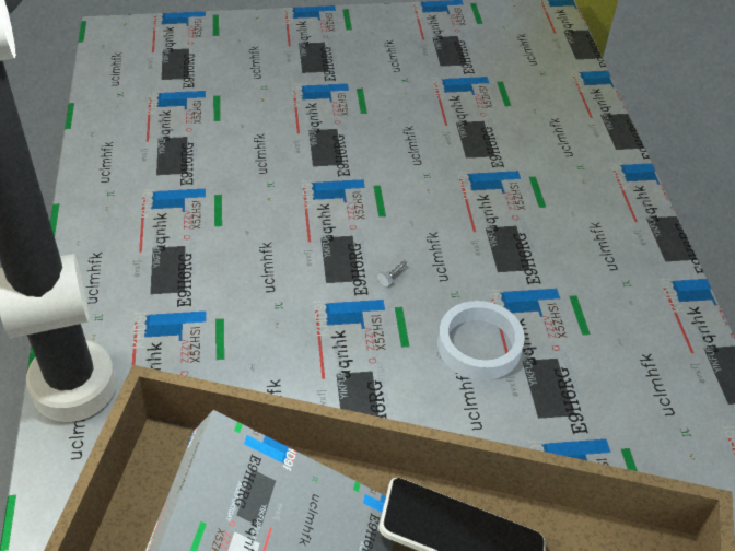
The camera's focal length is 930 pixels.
Query: Which object lies further away from the lens, the phone seen at [448, 523] or the bolt seen at [387, 276]? Tell me briefly.
Result: The bolt.
Query: Give me the direct distance from the bolt seen at [387, 276] to the phone seen at [448, 523]. Tell me briefly.
Result: approx 34.3 cm
Query: From the camera's point of view, which is nearer: the spot at pixel [342, 327] or the spot at pixel [299, 465]? Tell me briefly.
Result: Closer: the spot at pixel [299, 465]
Query: Can you tell how far the spot at pixel [508, 447] is from the camera? Tell me briefly.
Result: Somewhere near 91.1 cm.
Query: Estimate, in the real 3D scene, the distance from the spot at pixel [508, 447] to the spot at pixel [532, 40]. Tell me briefly.
Result: Somewhere around 80.6 cm.
Query: Give me the depth of the spot at pixel [362, 507]. Tell me briefly.
Result: Its depth is about 87.2 cm.
Query: I need the actual distance from the spot at pixel [342, 327] to the spot at pixel [70, 535], not the on-screen one. Tell me briefly.
Result: Straight line: 39.3 cm.
Query: Would you say the spot at pixel [389, 475] sits under 54 cm away from the camera? Return a boolean.
Result: False
